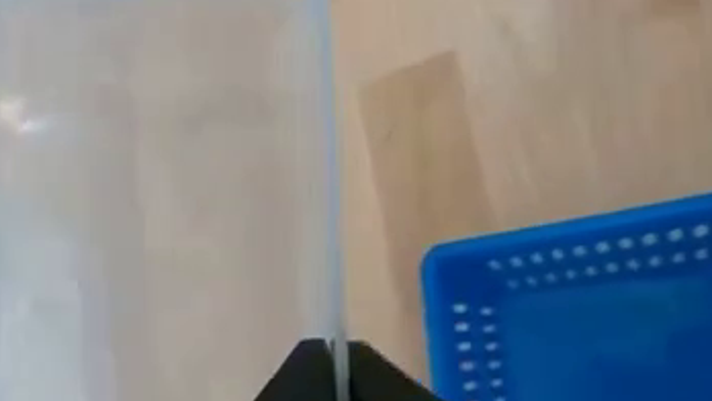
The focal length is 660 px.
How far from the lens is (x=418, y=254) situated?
296 millimetres

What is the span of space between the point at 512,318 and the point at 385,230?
0.071 m

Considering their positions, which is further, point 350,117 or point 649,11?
point 350,117

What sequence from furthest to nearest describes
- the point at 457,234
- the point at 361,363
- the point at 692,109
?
the point at 457,234
the point at 692,109
the point at 361,363

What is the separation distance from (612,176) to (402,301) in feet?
0.321

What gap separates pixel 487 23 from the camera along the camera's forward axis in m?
0.305

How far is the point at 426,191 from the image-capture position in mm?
301

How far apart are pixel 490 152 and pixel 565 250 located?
0.245 feet

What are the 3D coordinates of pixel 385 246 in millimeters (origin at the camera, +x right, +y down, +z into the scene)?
(13, 21, 304)

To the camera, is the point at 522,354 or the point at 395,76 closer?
the point at 522,354

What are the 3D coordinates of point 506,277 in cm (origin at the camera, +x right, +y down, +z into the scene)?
(5.3, 2.8, 24.4)

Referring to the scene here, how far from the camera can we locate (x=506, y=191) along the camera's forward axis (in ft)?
0.937

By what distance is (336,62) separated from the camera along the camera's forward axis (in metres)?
0.335

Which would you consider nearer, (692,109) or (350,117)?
(692,109)

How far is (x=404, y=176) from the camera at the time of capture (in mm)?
307

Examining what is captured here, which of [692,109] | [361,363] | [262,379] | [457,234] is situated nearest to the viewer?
[361,363]

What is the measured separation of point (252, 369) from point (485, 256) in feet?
0.479

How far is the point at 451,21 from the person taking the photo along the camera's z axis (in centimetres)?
31.2

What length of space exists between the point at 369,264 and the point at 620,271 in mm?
106

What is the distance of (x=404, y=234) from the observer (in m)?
0.301

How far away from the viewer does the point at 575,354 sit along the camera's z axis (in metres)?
0.258

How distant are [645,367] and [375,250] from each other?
118 mm

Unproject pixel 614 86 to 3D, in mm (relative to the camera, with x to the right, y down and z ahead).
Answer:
(100, -44, 276)
